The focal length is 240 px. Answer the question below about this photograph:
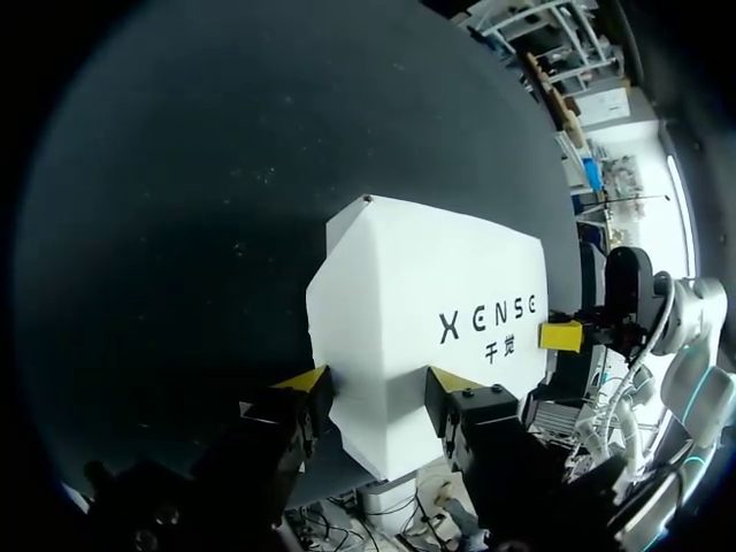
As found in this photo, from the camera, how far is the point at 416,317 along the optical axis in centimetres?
11.2

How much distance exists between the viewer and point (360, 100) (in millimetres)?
142

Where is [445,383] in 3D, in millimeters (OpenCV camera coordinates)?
(27, 40, 91)

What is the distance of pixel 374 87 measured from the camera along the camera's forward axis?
149 mm

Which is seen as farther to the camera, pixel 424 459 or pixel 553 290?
pixel 553 290

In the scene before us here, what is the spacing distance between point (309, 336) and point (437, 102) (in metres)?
0.240

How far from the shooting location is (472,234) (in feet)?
0.451

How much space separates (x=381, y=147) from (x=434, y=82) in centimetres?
14.4

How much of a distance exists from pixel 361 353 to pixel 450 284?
0.058m

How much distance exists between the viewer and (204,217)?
0.093m

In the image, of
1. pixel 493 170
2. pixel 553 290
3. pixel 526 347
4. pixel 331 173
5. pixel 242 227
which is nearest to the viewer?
pixel 242 227

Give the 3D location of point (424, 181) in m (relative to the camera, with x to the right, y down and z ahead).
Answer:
(0.035, -0.079, 0.170)

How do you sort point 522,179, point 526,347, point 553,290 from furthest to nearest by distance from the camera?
point 553,290, point 522,179, point 526,347

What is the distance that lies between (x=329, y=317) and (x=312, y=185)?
0.241ft

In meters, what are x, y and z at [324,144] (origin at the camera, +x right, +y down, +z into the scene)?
(-0.033, -0.086, 0.128)

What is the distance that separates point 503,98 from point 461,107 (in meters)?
0.202

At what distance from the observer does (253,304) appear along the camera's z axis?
107 mm

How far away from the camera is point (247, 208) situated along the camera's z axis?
0.346 ft

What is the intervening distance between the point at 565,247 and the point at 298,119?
515mm

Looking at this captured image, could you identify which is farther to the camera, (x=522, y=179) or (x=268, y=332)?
(x=522, y=179)

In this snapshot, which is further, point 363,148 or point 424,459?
point 363,148

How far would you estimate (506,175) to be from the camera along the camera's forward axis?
24.9 centimetres

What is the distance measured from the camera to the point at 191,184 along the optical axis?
0.288ft
